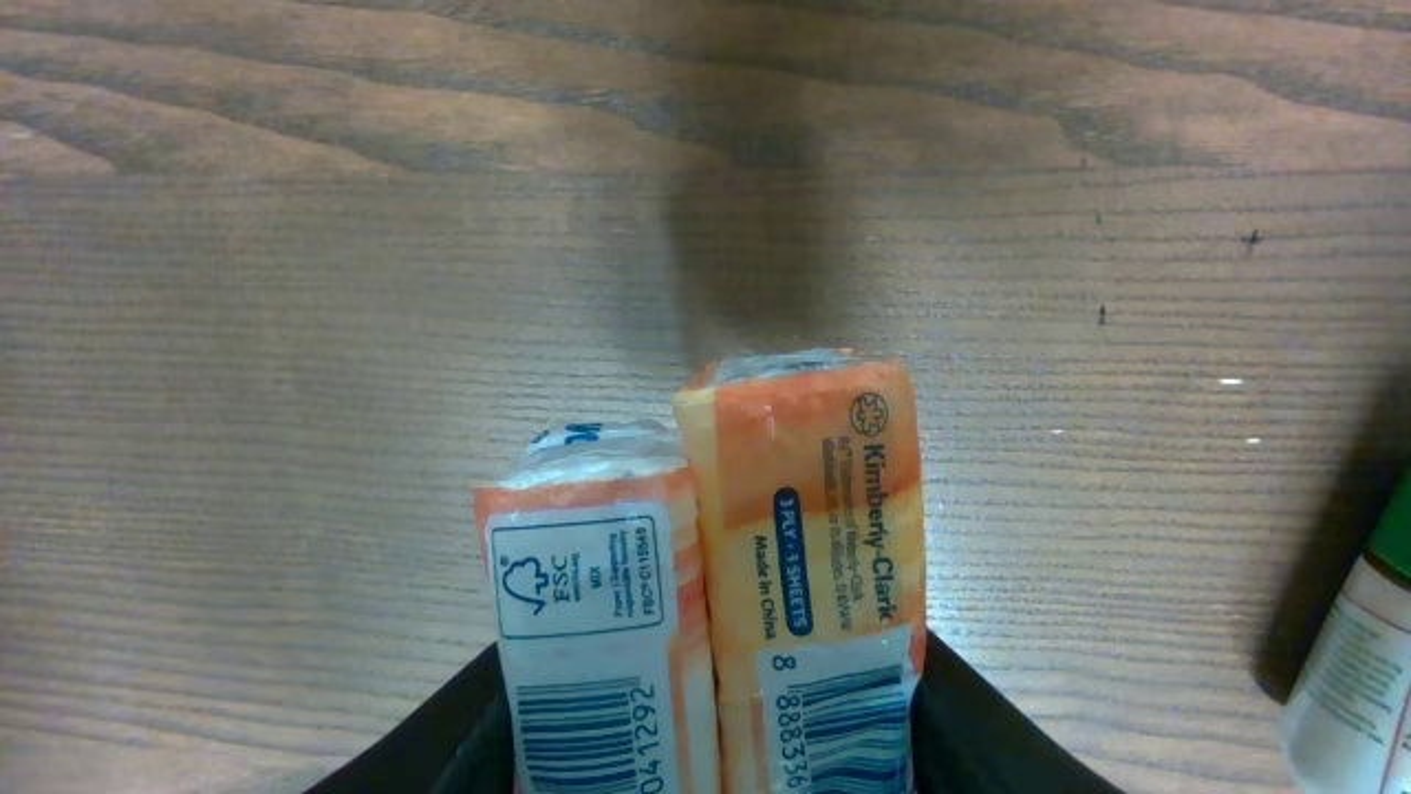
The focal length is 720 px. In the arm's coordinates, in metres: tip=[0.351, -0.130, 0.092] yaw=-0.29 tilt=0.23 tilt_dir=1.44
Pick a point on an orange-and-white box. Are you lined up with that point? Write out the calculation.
Orange-and-white box: at (585, 519)
Spot straight below the gripper: (702, 651)
Gap right in the image ≈ -0.010 m
Gap up in the image ≈ 0.027 m
Image right, in the arm's axes = (cos(yaw), sin(yaw)) = (cos(-0.29), sin(-0.29)) = (0.958, -0.286)
Image up, in the arm's axes = (-sin(yaw), cos(yaw)) = (0.286, 0.958)
Move = gap right * image right + gap up * image up = -0.010 * (0.958, -0.286) + 0.027 * (0.286, 0.958) = (-0.002, 0.029) m
New position = tip + move = (0.351, -0.130) + (-0.002, 0.029) = (0.349, -0.101) m
Distance to move = sqrt((-0.002)^2 + 0.029^2) = 0.029 m
Lined up (within 0.02 m)? 0.029 >= 0.02, so no
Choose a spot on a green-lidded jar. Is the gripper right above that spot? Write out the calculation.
Green-lidded jar: at (1345, 735)
Spot straight below the gripper: (702, 651)
Gap right in the image ≈ 0.156 m
Gap up in the image ≈ -0.065 m
Image right, in the arm's axes = (cos(yaw), sin(yaw)) = (cos(-0.29), sin(-0.29)) = (0.958, -0.286)
Image up, in the arm's axes = (-sin(yaw), cos(yaw)) = (0.286, 0.958)
Move = gap right * image right + gap up * image up = 0.156 * (0.958, -0.286) + (-0.065) * (0.286, 0.958) = (0.131, -0.107) m
New position = tip + move = (0.351, -0.130) + (0.131, -0.107) = (0.482, -0.237) m
Distance to move = sqrt(0.131^2 + (-0.107)^2) = 0.169 m
Lined up (within 0.02 m)? 0.169 >= 0.02, so no
